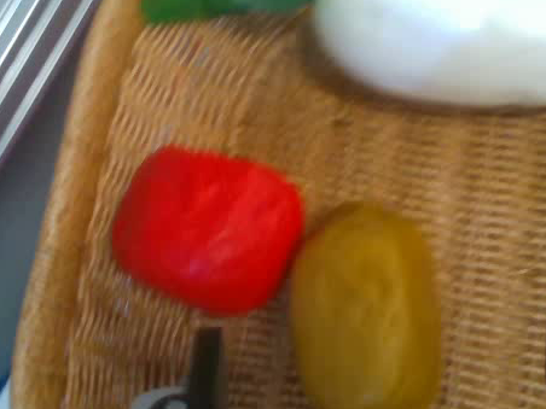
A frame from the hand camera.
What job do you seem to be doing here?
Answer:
Handling items in a basket
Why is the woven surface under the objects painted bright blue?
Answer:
The woven surface isn't blue; it's a tan-brown colour.
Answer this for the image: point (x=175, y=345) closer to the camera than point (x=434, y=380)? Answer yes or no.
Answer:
no
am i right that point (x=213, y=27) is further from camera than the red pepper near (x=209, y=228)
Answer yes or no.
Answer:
yes
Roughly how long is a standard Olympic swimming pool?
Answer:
50 metres
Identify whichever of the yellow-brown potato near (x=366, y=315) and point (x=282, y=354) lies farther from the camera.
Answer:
point (x=282, y=354)
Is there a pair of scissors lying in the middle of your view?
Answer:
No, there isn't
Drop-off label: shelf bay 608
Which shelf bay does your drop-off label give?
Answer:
Bay 608
